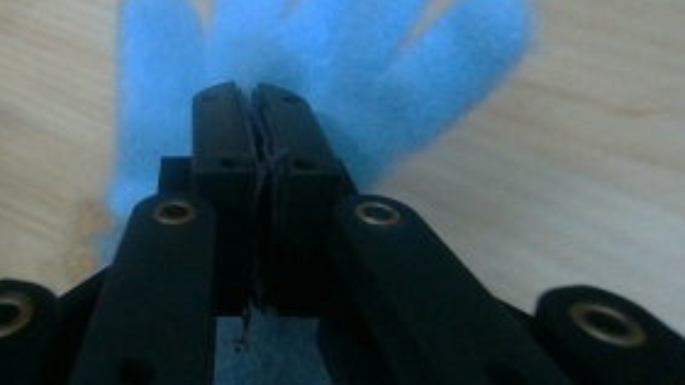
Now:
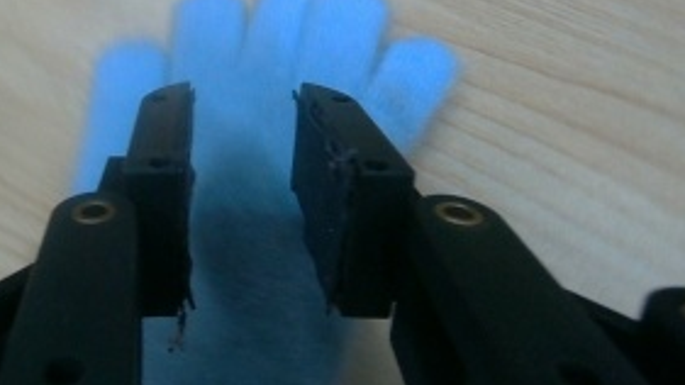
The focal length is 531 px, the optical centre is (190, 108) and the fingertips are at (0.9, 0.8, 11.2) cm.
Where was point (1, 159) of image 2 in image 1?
[61, 186]
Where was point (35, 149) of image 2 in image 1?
[85, 176]
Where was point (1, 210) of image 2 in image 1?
[67, 224]
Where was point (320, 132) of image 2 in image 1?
[262, 132]
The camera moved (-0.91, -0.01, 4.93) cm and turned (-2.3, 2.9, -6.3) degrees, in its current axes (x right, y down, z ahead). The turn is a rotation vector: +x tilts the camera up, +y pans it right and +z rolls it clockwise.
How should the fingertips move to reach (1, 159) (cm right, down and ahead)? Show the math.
Same point in image 1: (61, 186)
Lens distortion: small
With the camera's turn undone = (61, 186) rotated by (2.3, -2.9, 6.3) degrees = (26, 149)
Shift in x = 26 - 1 = 25 px
Pixels from centre = 26 - 190 = -164 px
Depth = (focal length * move right - pixels from centre * move ahead) / shift = (531 * (-0.91) - (-164) * 4.93) / 25 = (-483.21 - (-808.52)) / 25 = 325.31 / 25 = 13.0 cm
Right of the camera = (x - centre x) * depth / focal length = (1 - 190) * 13.0 / 531 = -4.6 cm
Down from the camera = (y - centre y) * depth / focal length = (159 - 108) * 13.0 / 531 = 1.2 cm
From the fingertips = (right, down, depth) - fingertips = (-4.6, 1.2, 13.0) - (0.9, 0.8, 11.2) = (-5.5, 0.4, 1.8) cm
Is that point where the fingertips would close? no
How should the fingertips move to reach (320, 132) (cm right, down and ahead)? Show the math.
Same point in image 1: (262, 132)
Lens distortion: small
With the camera's turn undone = (262, 132) rotated by (2.3, -2.9, 6.3) degrees = (233, 117)
Shift in x = 233 - 320 = -87 px
Pixels from centre = 233 - 190 = 43 px
Depth = (focal length * move right - pixels from centre * move ahead) / shift = (531 * (-0.91) - 43 * 4.93) / (-87) = (-483.21 - 211.99) / (-87) = -695.2 / (-87) = 8.0 cm
Right of the camera = (x - centre x) * depth / focal length = (320 - 190) * 8.0 / 531 = 2.0 cm
Down from the camera = (y - centre y) * depth / focal length = (132 - 108) * 8.0 / 531 = 0.4 cm
From the fingertips = (right, down, depth) - fingertips = (2.0, 0.4, 8.0) - (0.9, 0.8, 11.2) = (1.1, -0.4, -3.2) cm
Is that point where the fingertips would close? maybe
